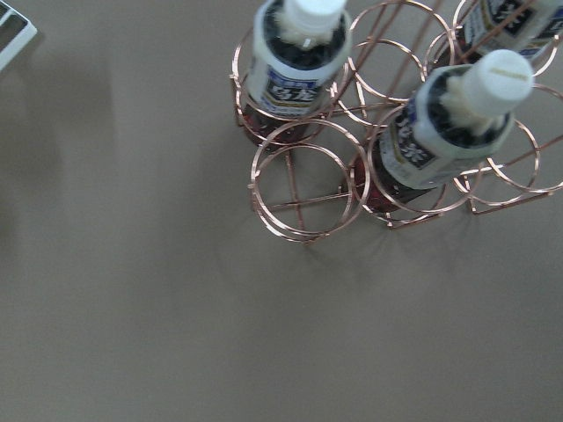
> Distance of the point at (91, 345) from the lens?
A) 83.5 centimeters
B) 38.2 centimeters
B
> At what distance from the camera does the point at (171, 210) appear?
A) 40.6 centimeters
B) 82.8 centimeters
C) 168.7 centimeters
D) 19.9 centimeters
A
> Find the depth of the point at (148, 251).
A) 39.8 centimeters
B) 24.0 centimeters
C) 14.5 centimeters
A
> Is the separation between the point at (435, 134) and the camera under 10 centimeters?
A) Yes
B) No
B
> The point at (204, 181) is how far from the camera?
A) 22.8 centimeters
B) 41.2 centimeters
B
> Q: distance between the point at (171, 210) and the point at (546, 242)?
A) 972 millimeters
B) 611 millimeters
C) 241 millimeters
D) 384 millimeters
D
